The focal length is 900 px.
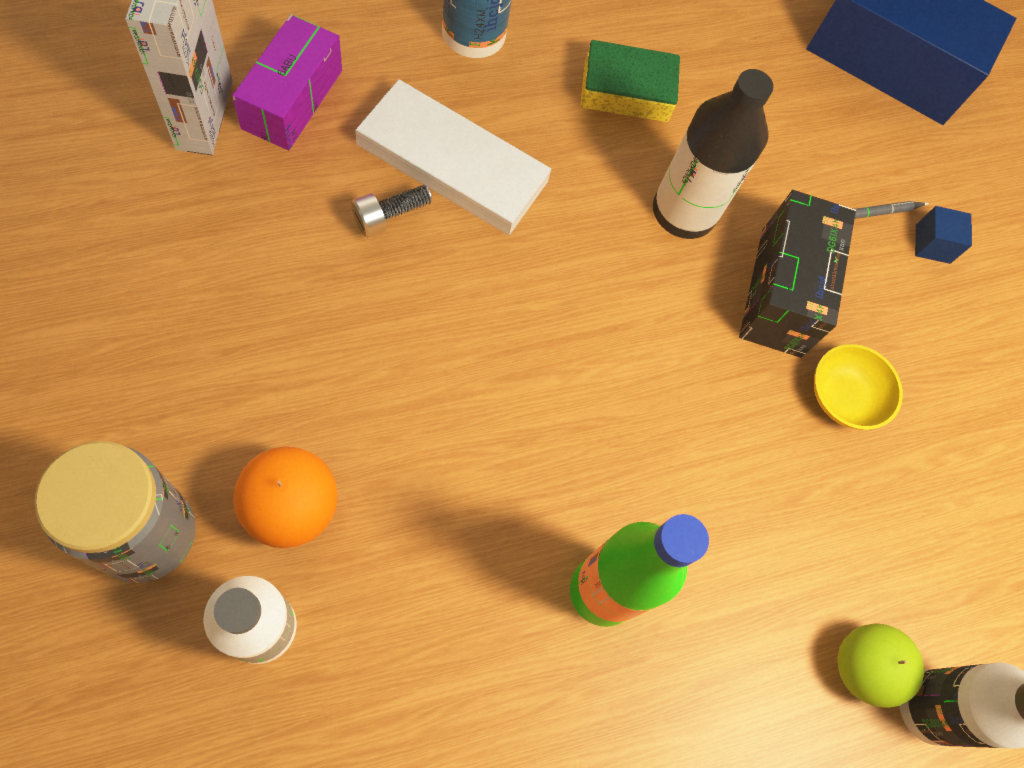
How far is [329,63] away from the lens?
2.888 feet

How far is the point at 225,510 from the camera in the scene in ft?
2.464

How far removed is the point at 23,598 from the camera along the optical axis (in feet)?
2.323

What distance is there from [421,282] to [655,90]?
0.316 m

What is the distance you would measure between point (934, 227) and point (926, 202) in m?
0.067

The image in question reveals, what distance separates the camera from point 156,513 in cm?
62.9

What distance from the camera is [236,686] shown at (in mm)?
704

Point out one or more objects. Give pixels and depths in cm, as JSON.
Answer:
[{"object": "box", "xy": [798, 274], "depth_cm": 81.0}, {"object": "sponge", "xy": [630, 81], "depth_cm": 91.7}]

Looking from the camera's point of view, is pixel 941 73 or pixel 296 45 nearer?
pixel 296 45

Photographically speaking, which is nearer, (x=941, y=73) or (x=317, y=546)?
(x=317, y=546)

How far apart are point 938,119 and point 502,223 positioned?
51.1 centimetres

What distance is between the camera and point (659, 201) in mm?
885

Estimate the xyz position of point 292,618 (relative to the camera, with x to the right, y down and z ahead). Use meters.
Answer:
(-0.170, 0.182, 0.698)

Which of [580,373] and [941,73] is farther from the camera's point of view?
[941,73]

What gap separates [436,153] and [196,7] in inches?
9.53

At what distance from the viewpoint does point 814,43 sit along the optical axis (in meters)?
0.993

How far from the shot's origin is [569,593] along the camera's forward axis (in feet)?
2.496

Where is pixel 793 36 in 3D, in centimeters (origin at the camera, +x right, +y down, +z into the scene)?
(31.7, -39.1, 101.1)
